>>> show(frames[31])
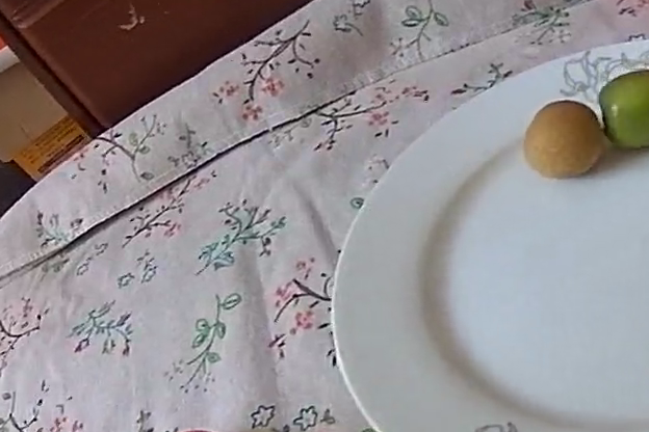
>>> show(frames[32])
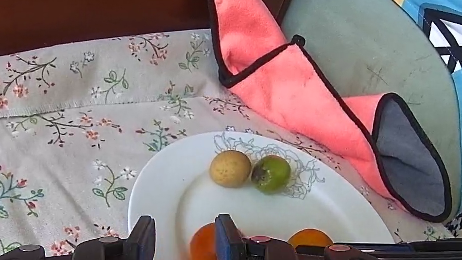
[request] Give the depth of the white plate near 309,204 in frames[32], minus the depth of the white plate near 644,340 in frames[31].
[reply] 0.049 meters
